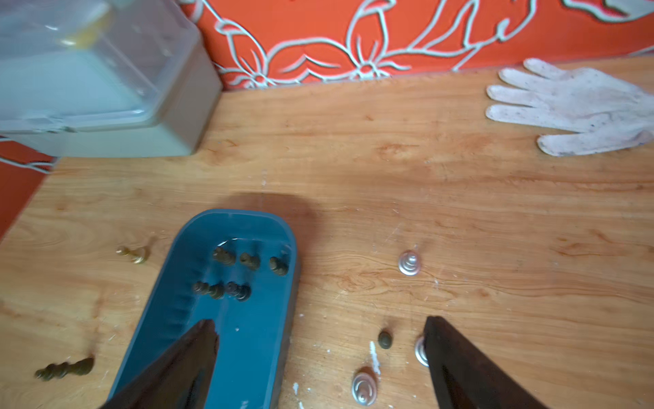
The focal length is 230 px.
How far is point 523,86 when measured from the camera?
0.350m

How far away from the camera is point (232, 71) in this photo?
52.1 cm

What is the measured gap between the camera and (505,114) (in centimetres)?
33.7

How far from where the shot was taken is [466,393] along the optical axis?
0.073 metres

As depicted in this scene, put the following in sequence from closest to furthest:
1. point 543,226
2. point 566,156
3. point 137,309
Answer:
point 543,226 < point 566,156 < point 137,309

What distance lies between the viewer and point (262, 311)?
292mm

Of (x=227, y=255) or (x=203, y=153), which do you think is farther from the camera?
(x=203, y=153)

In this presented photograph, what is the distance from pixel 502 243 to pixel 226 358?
1.161 feet

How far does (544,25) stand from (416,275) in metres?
0.410

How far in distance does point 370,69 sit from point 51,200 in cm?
71.8

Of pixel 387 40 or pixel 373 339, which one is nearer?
pixel 373 339

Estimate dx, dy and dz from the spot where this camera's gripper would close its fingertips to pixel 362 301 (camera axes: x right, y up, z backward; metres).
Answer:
(0.050, -0.063, -0.179)

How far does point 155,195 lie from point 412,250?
1.490 feet

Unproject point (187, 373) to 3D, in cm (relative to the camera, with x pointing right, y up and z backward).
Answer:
(-4.4, -5.4, -7.5)

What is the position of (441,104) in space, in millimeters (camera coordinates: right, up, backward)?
(200, 146, -377)

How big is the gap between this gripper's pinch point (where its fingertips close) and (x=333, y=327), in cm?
19.5

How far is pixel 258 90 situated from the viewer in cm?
50.2

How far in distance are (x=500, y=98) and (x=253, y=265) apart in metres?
0.434

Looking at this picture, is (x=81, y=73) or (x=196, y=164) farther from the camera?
(x=196, y=164)

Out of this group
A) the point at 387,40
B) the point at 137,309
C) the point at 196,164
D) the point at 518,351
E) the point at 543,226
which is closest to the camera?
the point at 518,351

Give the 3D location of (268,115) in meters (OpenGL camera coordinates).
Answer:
(-0.104, 0.156, -0.459)

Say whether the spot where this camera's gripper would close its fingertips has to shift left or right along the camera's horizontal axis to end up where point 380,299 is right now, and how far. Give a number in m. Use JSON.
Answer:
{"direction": "right", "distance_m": 0.071}

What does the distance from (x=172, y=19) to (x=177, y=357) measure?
1.664ft

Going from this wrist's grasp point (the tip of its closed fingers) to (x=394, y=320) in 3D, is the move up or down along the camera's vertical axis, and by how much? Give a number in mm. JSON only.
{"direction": "down", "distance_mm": 77}

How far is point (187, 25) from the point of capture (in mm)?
418

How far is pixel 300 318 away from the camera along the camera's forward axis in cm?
28.0

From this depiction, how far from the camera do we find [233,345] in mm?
281
